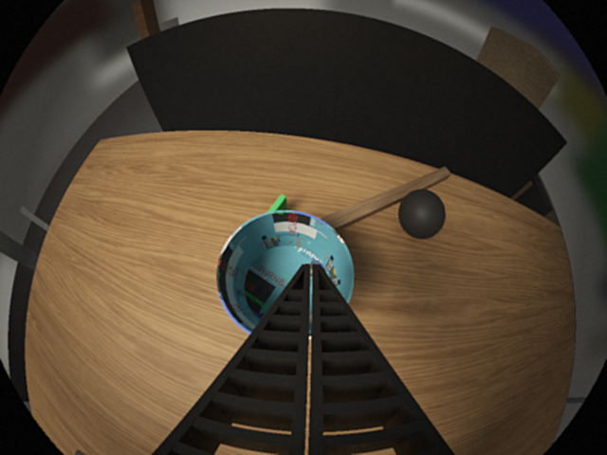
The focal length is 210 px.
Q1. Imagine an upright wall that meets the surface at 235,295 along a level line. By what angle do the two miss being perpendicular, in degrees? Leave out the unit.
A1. 85

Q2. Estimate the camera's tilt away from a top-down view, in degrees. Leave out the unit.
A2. 26

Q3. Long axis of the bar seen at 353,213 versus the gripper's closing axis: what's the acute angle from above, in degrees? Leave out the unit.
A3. 27

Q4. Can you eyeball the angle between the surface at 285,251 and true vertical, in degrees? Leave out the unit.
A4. 89

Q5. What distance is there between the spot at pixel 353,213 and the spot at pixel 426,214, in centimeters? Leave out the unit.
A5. 9.2

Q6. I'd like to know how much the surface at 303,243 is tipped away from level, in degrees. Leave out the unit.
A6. 83

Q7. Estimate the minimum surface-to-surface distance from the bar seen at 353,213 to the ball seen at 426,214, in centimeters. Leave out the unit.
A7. 0.9

